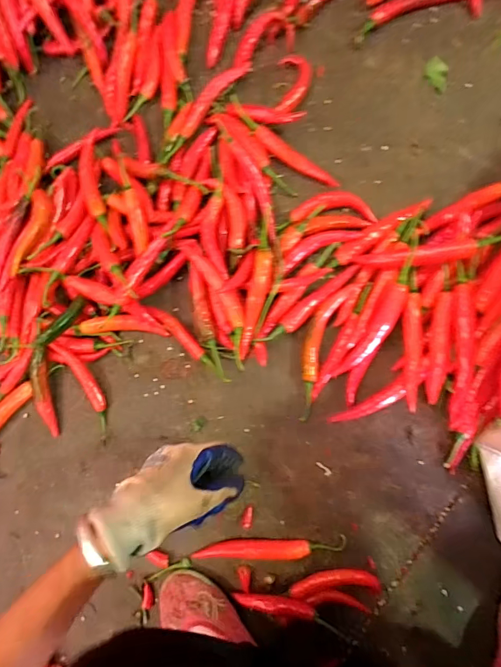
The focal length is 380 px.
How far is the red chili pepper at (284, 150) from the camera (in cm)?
50.4
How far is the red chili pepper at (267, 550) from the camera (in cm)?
47.2
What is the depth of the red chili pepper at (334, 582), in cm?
45.7
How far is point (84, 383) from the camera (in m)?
0.51
